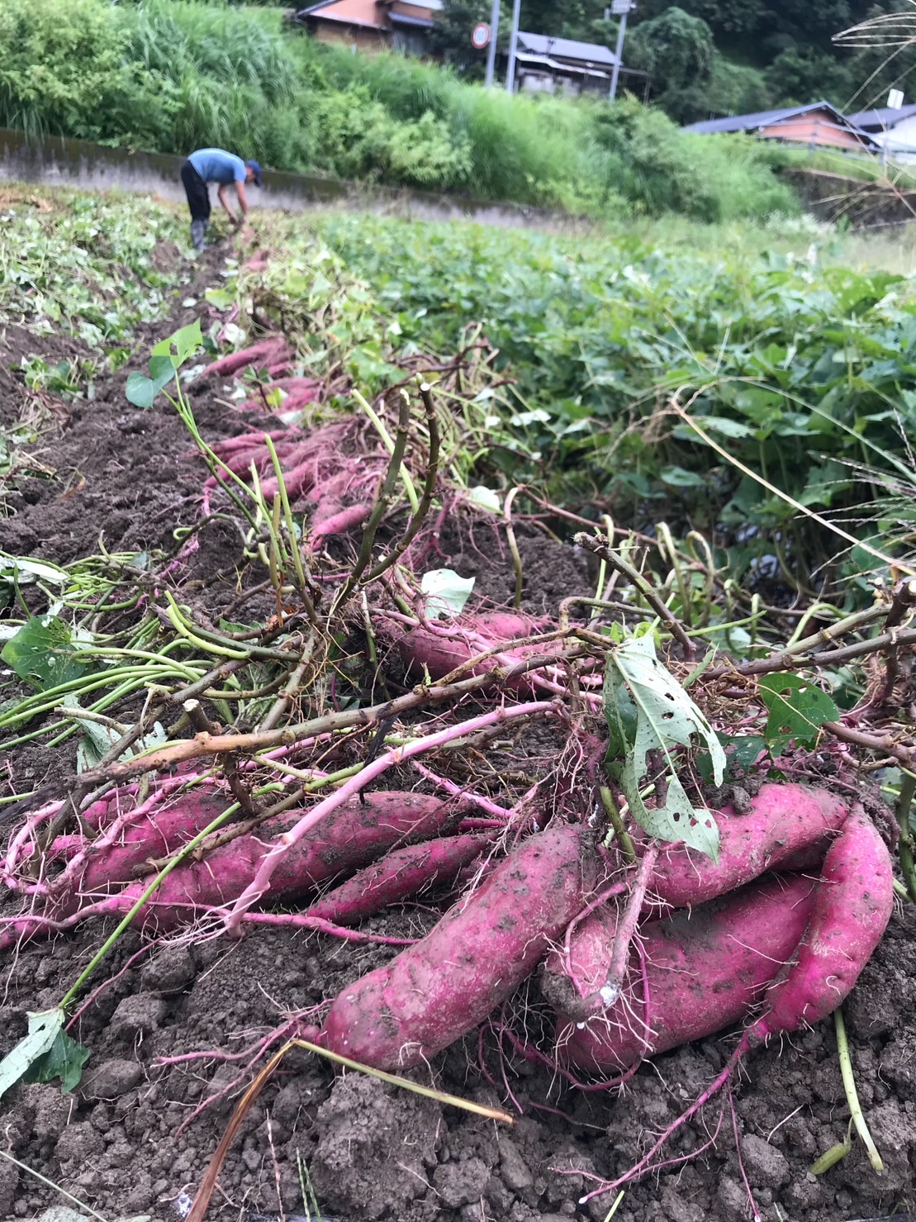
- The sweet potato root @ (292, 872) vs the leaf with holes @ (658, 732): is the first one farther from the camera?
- yes
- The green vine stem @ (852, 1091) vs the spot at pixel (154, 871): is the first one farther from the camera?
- no
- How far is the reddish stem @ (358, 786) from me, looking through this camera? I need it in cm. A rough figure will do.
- It's roughly 48 centimetres from the lens.
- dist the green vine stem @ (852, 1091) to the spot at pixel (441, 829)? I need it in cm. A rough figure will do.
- About 25 centimetres, straight-line.
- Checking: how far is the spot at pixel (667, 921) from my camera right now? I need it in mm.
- About 511 millimetres.
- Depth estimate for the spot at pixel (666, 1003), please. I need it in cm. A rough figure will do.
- Around 48 centimetres.
